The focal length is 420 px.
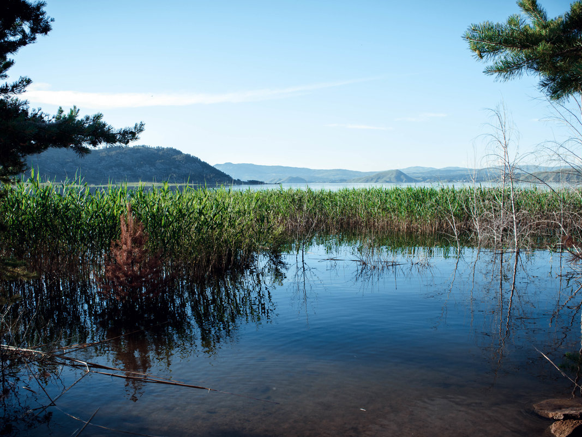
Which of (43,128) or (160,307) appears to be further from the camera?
(160,307)

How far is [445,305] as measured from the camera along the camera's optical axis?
7932mm

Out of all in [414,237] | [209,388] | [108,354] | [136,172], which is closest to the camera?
[209,388]

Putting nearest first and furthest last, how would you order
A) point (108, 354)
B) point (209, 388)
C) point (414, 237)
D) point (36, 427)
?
point (36, 427), point (209, 388), point (108, 354), point (414, 237)

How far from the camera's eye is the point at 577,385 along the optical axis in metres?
4.71

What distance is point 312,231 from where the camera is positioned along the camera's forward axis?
19097 mm

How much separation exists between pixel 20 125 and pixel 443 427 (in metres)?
4.74

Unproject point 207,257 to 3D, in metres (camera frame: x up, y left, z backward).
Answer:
(-0.93, 2.00, -10.00)

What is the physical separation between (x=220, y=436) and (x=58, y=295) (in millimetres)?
5619

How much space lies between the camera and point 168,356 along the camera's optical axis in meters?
5.54

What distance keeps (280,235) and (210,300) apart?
5893mm

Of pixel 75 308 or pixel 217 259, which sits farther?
pixel 217 259

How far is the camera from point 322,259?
1277 cm

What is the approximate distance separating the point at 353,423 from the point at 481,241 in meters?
11.8

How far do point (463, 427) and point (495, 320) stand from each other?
3.49 m

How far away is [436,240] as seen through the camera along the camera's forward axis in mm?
16384

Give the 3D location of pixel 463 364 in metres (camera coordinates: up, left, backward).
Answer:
(-1.81, -2.14, -5.27)

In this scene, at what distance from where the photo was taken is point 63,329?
6553 millimetres

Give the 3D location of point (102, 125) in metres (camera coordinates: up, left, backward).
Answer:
(1.02, 2.08, -4.59)

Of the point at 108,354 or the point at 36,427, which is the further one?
the point at 108,354

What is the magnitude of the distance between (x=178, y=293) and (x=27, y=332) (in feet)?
9.21

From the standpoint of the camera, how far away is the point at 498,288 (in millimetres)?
9050

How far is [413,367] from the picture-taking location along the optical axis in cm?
518
